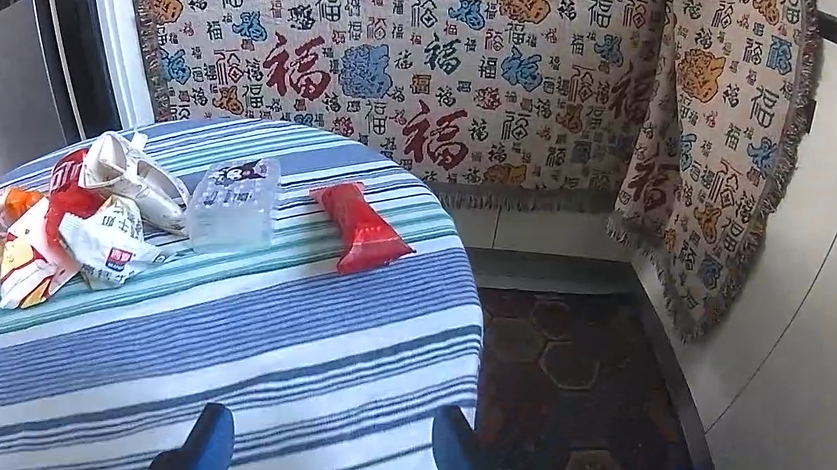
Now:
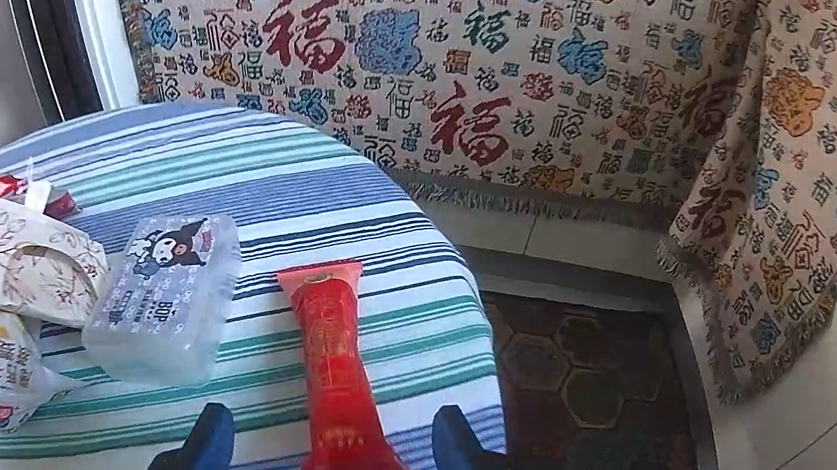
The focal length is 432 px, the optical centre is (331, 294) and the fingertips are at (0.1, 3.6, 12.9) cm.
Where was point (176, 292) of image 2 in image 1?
[250, 189]
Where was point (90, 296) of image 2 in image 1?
[182, 202]
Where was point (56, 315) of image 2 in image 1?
[163, 205]
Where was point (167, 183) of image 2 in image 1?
[214, 160]
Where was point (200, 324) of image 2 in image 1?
[266, 211]
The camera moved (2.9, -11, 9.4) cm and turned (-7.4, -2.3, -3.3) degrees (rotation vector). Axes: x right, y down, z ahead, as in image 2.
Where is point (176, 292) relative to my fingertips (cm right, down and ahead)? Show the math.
Match in image 1: (250, 189)
Lens distortion: small
Corrected for the turn = (250, 189) rotated by (7.4, 2.3, 3.3) degrees = (273, 124)
Parallax in y = 124 - 292 = -168 px
Pixels from centre = 124 - 294 = -170 px
Depth = (focal length * move down - pixels from centre * move ahead) / parallax = (432 * (-11) - (-170) * 9.4) / (-168) = (-4752 - (-1598)) / (-168) = -3154 / (-168) = 18.8 cm
Right of the camera ~ -7.1 cm
Down from the camera ~ -0.1 cm
From the fingertips = (right, down, depth) - fingertips = (-7.1, -0.1, 18.8) - (0.1, 3.6, 12.9) = (-7.2, -3.7, 5.9) cm
Between the fingers? no
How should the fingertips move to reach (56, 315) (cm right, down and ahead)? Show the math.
Match in image 1: (163, 205)
Lens distortion: too large to triangulate
Estimated depth ~ 16.9 cm
Right of the camera ~ -12.6 cm
Down from the camera ~ 1.0 cm
From the fingertips = (right, down, depth) - fingertips = (-12.6, 1.0, 16.9) - (0.1, 3.6, 12.9) = (-12.7, -2.6, 4.0) cm
Between the fingers? no
